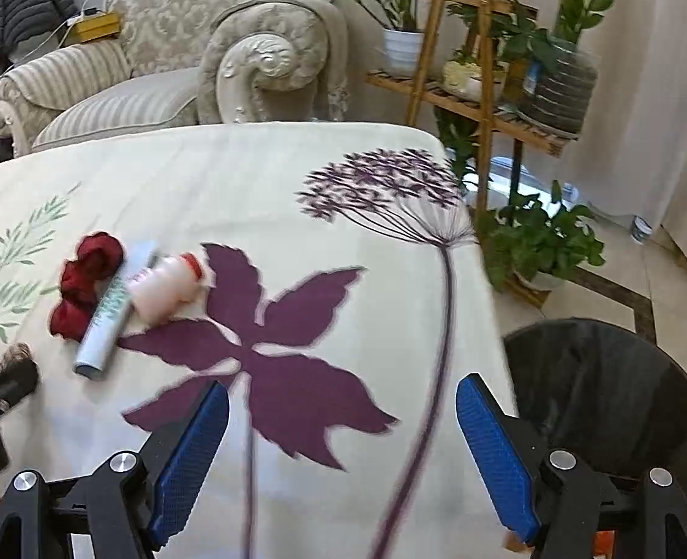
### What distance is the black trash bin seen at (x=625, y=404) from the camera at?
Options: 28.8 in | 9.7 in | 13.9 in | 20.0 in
9.7 in

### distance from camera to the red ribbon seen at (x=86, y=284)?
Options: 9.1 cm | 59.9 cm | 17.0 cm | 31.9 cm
17.0 cm

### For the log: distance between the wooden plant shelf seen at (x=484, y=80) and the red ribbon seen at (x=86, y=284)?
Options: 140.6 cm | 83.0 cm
83.0 cm

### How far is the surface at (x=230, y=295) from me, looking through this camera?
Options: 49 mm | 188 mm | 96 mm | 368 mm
188 mm

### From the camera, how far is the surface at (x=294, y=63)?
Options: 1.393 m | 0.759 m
0.759 m

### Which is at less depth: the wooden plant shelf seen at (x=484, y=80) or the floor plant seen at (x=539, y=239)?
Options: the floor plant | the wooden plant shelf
the wooden plant shelf

